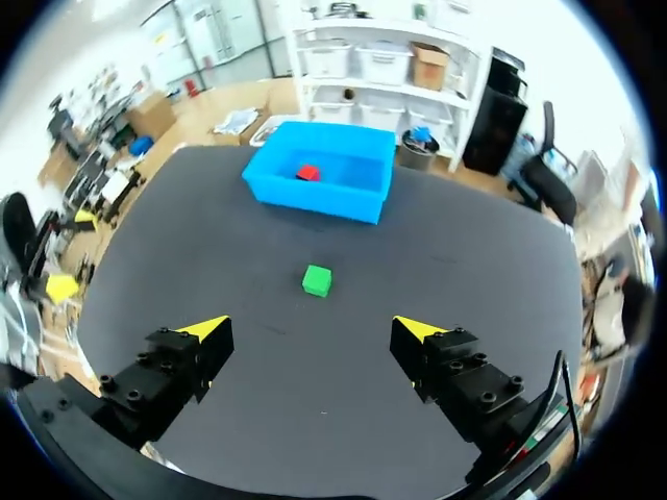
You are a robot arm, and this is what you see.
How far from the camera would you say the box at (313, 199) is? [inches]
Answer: Its depth is about 12.9 inches.
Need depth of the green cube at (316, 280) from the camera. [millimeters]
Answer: 270 millimeters, roughly.
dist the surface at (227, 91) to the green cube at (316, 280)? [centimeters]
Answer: Around 353.1 centimeters.
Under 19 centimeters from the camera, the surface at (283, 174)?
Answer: no
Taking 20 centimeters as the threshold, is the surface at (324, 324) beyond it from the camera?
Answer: yes
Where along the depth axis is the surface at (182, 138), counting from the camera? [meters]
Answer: 1.949 meters, roughly.
